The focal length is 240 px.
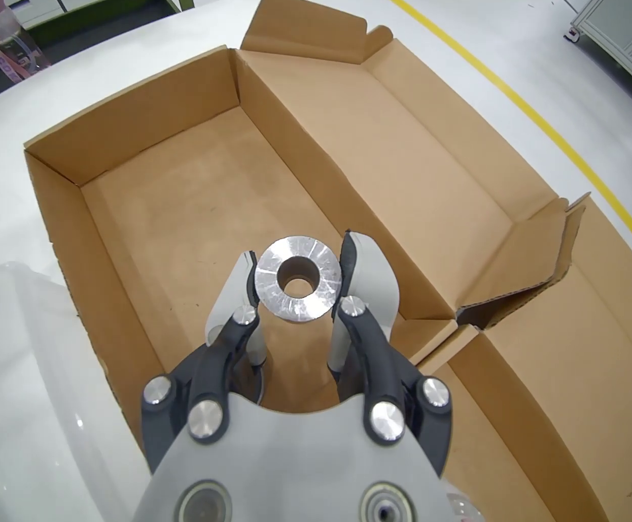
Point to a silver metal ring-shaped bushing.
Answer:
[298,280]

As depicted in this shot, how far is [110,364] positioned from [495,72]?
2047 millimetres

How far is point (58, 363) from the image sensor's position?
4.58 inches

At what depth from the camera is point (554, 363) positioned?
0.178 metres

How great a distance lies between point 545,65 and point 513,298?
2.252 m

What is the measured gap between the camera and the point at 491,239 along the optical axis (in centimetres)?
23.7

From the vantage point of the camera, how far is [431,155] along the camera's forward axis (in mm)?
281

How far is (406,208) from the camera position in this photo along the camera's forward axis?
19.5 cm

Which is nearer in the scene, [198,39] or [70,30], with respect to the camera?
[198,39]

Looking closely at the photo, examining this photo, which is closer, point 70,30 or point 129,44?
point 129,44

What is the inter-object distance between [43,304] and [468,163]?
0.416m

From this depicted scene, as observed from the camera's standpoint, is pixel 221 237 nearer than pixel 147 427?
No

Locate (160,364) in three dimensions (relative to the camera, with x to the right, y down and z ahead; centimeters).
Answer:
(-13.2, 8.7, 19.7)

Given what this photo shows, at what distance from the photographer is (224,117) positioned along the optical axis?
10.60 inches

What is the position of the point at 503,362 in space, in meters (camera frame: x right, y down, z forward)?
(0.127, 0.070, 0.166)

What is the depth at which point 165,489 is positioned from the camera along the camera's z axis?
0.150ft

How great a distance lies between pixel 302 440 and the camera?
55 millimetres

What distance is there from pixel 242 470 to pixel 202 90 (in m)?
0.306
